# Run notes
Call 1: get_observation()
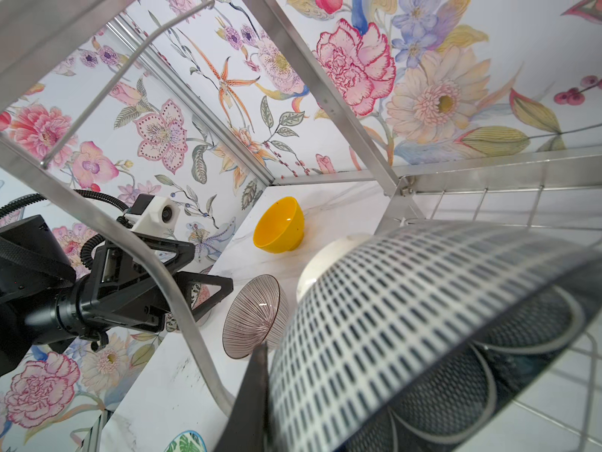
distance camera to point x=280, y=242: 17.2 inches
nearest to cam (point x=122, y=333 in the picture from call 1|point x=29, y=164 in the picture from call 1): point x=29, y=164 in the picture from call 1
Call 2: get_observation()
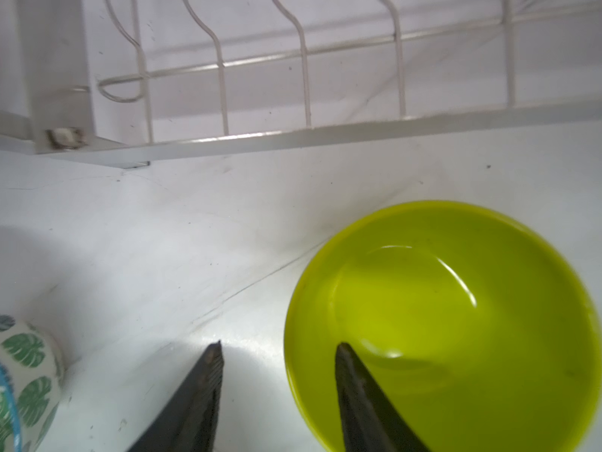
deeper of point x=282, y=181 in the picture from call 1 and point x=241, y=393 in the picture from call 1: point x=282, y=181 in the picture from call 1
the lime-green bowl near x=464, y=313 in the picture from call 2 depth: 5.7 inches
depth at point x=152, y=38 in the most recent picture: 5.8 inches
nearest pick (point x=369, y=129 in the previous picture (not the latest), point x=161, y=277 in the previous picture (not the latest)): point x=161, y=277 in the previous picture (not the latest)
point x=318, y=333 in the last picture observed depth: 5.5 inches
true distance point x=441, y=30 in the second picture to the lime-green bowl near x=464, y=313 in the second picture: 5.5 inches
